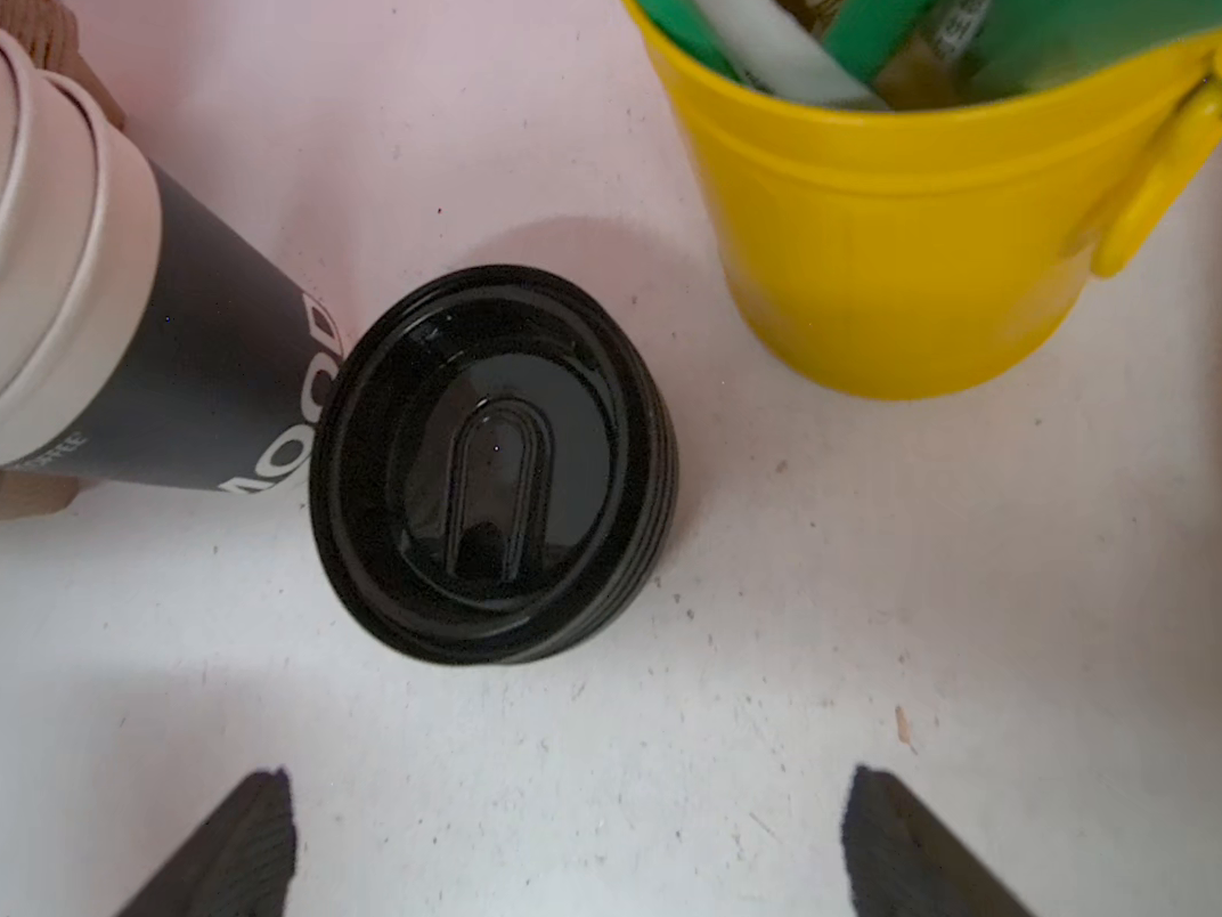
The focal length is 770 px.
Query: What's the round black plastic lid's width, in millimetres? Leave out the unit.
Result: 96
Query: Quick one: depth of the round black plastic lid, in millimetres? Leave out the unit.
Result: 199
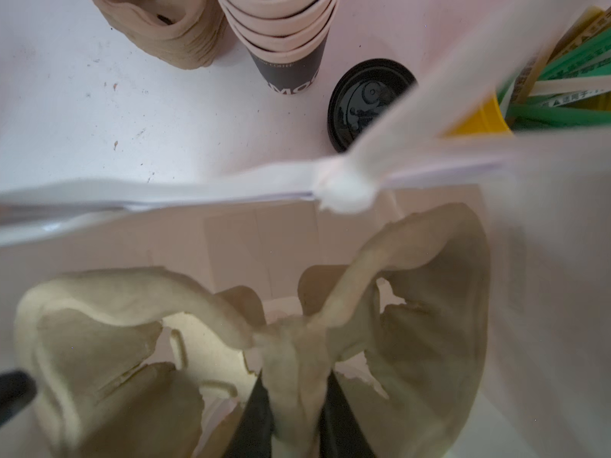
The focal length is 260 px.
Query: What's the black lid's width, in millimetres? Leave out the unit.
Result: 54
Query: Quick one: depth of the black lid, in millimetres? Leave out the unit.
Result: 272
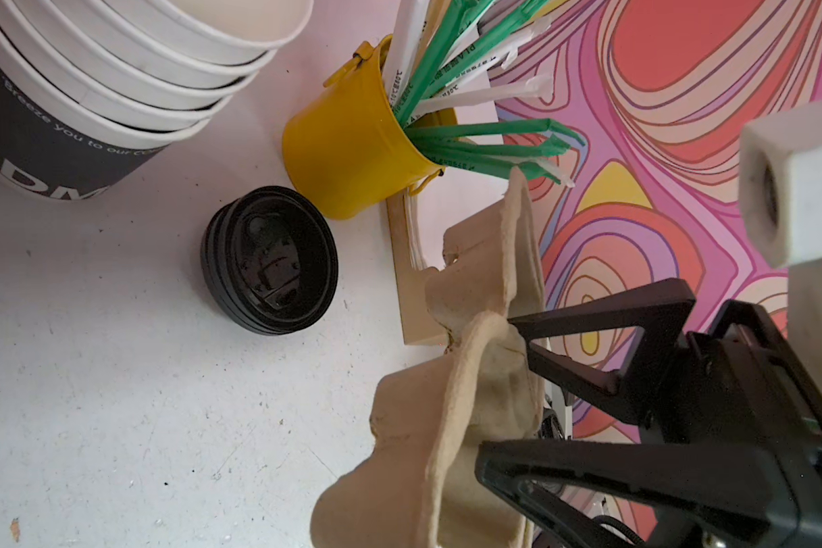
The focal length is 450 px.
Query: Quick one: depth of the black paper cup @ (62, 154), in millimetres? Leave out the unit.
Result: 194
